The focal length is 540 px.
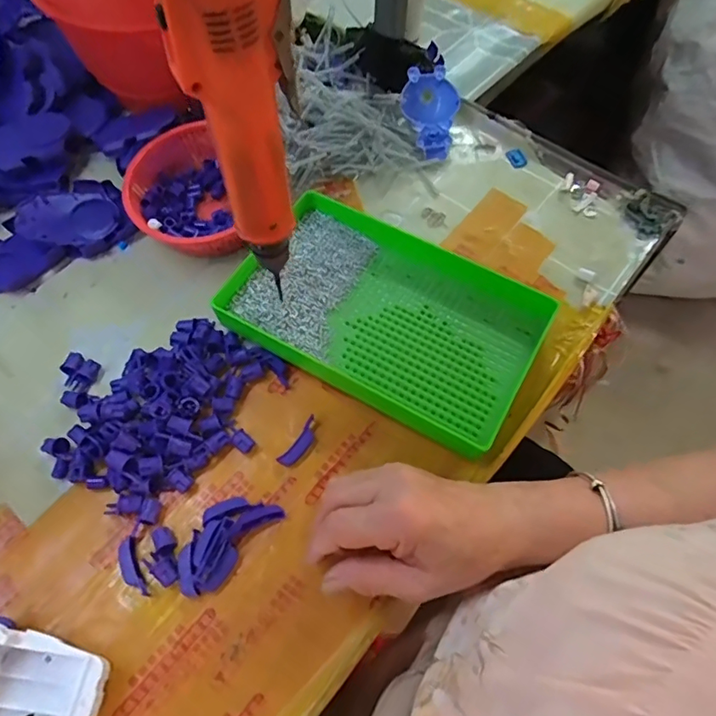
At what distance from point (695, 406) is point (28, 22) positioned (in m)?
1.421

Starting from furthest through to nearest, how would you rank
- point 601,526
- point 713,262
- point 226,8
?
point 713,262 > point 601,526 > point 226,8

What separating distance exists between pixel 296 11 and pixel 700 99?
31.17 inches

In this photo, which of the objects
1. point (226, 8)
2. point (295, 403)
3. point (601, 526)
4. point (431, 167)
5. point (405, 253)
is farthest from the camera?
point (431, 167)

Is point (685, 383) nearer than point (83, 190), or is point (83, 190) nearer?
point (83, 190)

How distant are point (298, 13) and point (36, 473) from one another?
0.526m

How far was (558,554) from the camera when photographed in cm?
32.3

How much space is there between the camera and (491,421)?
40.9cm

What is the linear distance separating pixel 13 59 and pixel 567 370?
23.72 inches

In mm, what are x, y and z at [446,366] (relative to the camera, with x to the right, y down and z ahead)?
(71, 6, 431)

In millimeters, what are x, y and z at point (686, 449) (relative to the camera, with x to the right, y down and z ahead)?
(776, 216, 1269)

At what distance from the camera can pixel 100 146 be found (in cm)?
52.8

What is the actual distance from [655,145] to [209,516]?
106.6cm

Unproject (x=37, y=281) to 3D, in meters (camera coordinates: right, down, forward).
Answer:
(-0.287, -0.068, 0.482)

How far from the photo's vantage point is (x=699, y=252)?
44.74 inches

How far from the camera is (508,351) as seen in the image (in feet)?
1.445

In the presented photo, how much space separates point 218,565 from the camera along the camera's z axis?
363 mm

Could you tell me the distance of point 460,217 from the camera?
52.5 centimetres

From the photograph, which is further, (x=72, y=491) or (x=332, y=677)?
(x=72, y=491)

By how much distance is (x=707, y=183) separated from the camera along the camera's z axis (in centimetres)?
101.7

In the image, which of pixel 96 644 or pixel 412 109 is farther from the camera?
pixel 412 109

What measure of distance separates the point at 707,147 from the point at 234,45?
106.3 centimetres

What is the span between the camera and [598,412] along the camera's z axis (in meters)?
1.284
